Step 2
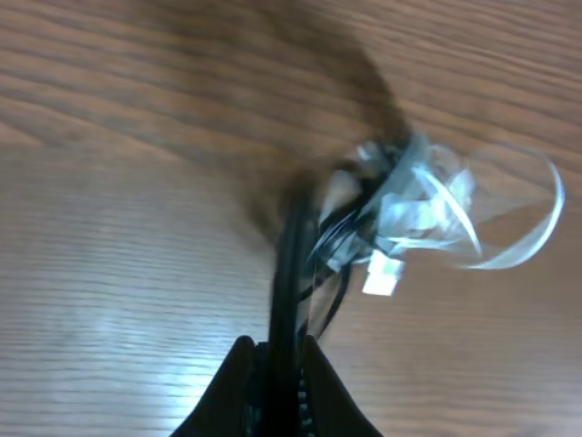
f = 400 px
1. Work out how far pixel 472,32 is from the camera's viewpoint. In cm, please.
26.2
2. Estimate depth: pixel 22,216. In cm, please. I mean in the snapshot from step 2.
21.0
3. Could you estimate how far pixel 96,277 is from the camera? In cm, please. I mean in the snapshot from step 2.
22.3
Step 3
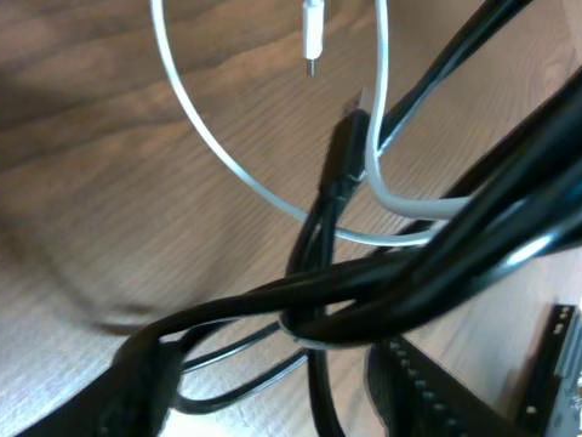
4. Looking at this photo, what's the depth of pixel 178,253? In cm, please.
18.6
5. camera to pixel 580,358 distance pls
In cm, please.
45.1
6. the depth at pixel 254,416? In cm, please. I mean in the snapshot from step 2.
7.4
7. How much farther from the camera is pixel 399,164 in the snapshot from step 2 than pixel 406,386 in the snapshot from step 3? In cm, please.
18.1
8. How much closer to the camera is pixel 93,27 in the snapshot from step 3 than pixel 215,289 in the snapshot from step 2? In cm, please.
7.2
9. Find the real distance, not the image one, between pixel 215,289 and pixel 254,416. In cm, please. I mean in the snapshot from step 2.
17.1
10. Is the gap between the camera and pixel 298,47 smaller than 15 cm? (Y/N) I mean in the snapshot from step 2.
N
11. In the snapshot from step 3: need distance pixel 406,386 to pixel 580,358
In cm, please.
49.6
